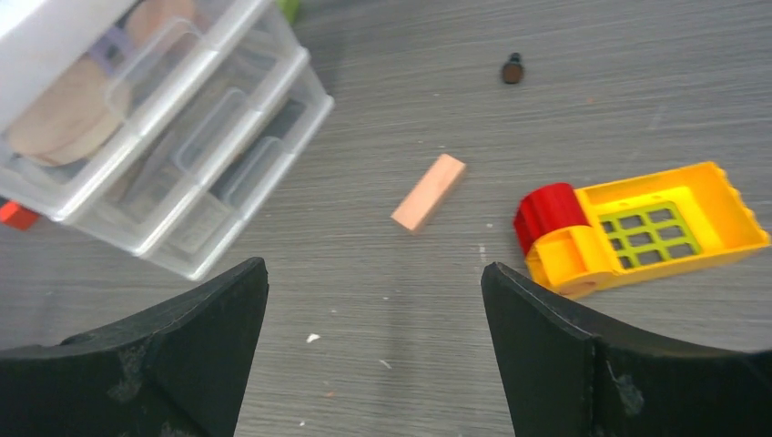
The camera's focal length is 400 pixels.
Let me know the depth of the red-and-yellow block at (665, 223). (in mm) 284 mm
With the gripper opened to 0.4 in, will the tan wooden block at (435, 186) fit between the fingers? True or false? false
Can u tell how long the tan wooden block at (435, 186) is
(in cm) 7.4 cm
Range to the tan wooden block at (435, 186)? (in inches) 13.1 in
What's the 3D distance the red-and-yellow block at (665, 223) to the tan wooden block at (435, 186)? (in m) 0.172 m
